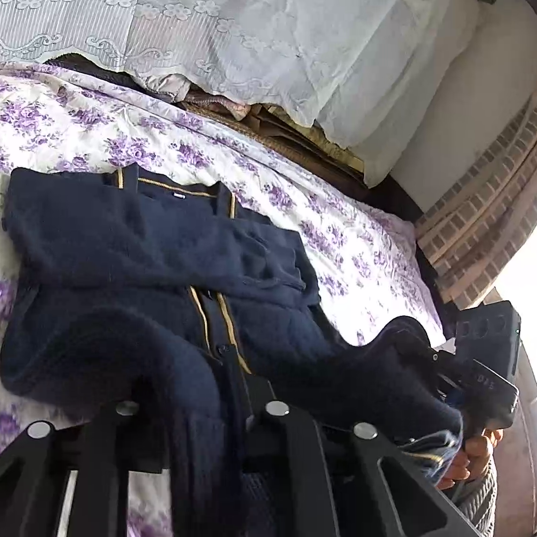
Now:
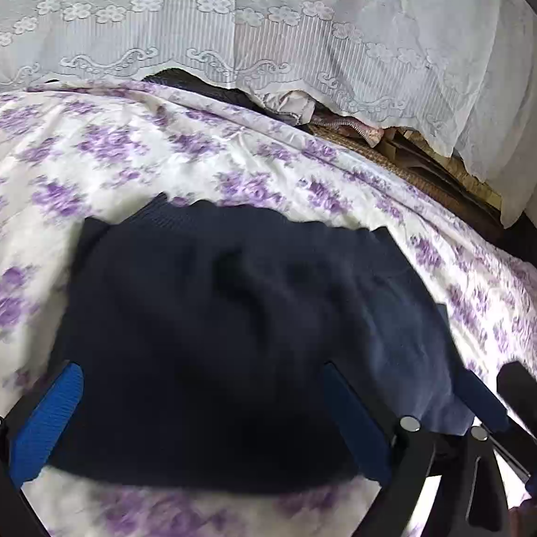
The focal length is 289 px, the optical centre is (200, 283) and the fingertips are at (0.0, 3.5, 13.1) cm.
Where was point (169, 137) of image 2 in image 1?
[69, 112]
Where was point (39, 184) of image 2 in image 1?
out of view
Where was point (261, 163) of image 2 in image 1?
[140, 131]
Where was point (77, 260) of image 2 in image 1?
[9, 200]
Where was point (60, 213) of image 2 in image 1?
out of view
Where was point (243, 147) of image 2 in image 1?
[127, 119]
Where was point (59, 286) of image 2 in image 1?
out of view
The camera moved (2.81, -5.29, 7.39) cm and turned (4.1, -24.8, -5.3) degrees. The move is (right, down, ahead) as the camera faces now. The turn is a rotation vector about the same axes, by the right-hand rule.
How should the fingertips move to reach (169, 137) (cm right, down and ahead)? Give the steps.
Same point in image 1: (69, 112)
Lens distortion: too large to triangulate
Depth: about 30.2 cm
Right of the camera: about -3.6 cm
Down from the camera: about -16.9 cm
From the fingertips = (right, down, depth) - fingertips = (-3.6, -16.9, 30.2) - (0.0, 3.5, 13.1) = (-3.6, -20.4, 17.1) cm
Between the fingers? no
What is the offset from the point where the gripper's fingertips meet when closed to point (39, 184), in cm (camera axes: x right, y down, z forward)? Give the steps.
Same point in image 1: out of view, so can't triangulate
Depth: about 21.7 cm
Right of the camera: about -14.4 cm
Down from the camera: about -8.9 cm
From the fingertips = (right, down, depth) - fingertips = (-14.4, -8.9, 21.7) - (0.0, 3.5, 13.1) = (-14.4, -12.4, 8.6) cm
Between the fingers? no
